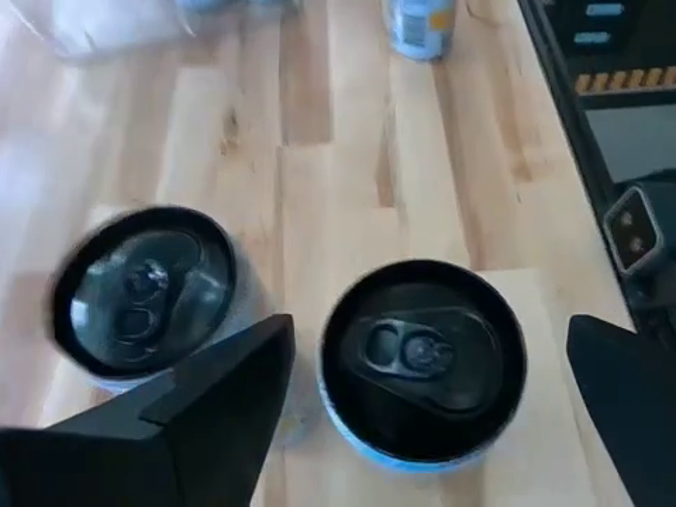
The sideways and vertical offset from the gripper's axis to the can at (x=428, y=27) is 1.5 cm right and 10.5 cm up.
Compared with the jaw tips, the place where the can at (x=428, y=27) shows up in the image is higher.
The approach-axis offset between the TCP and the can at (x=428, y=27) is 31.3 cm.
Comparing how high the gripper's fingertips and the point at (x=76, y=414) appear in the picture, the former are higher.
